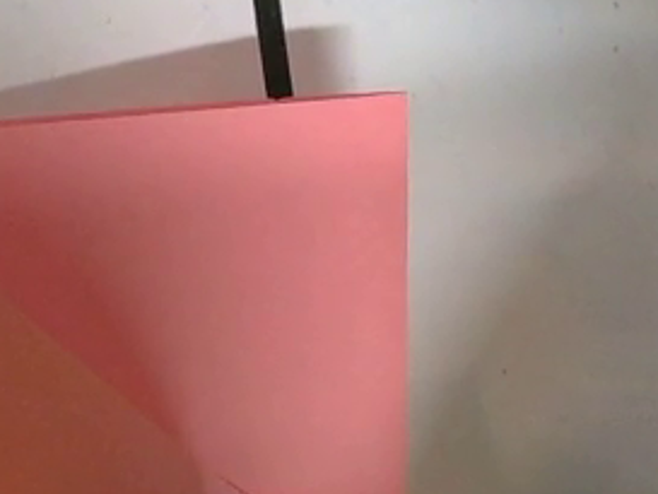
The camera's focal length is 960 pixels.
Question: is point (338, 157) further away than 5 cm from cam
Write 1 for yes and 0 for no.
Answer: 1

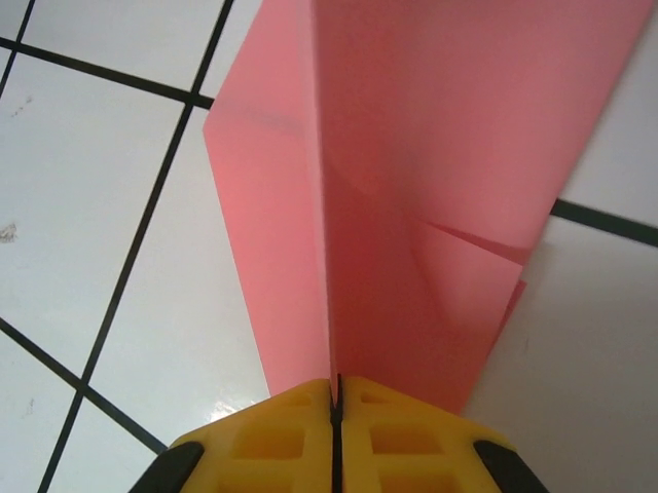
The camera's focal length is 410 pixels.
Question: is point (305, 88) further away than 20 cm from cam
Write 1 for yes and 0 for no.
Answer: 0

